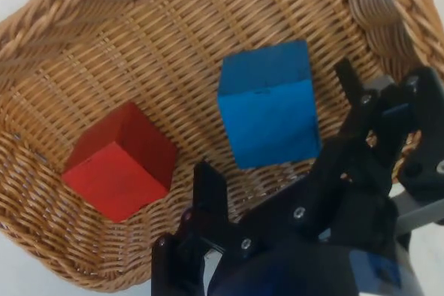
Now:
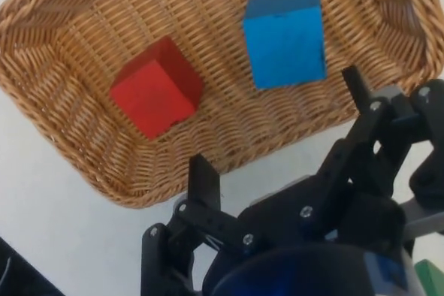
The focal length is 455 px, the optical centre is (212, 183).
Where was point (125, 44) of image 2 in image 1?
[81, 110]
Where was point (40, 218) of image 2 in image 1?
[5, 286]
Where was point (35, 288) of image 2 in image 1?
out of view
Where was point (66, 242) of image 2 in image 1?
out of view
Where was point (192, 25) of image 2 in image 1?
[159, 88]
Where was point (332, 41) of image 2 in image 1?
[325, 101]
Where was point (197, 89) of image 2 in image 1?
[169, 162]
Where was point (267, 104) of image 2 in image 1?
[252, 172]
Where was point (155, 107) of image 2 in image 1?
[119, 191]
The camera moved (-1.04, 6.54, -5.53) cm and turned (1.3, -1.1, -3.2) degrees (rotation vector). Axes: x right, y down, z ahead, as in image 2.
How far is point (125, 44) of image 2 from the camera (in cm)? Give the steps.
In image 1: (81, 110)
Lens distortion: small
With the camera's turn undone = (81, 110) rotated by (-1.3, 1.1, 3.2) degrees = (95, 114)
Shift in y = 114 - 44 = 70 px
Pixels from centre = 114 - 183 = -69 px
Depth = (focal length * move down - pixels from centre * move ahead) / shift = (455 * 6.54 - (-69) * (-5.53)) / 70 = (2975.7 - 381.57) / 70 = 2594.13 / 70 = 37.1 cm
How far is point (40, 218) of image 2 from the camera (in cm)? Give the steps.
In image 1: (5, 286)
Lens distortion: small
With the camera's turn undone = (5, 286) rotated by (-1.3, 1.1, 3.2) degrees = (9, 285)
Shift in y = 285 - 218 = 67 px
Pixels from centre = 285 - 183 = 102 px
Depth = (focal length * move down - pixels from centre * move ahead) / shift = (455 * 6.54 - 102 * (-5.53)) / 67 = (2975.7 - (-564.06)) / 67 = 3539.76 / 67 = 52.8 cm
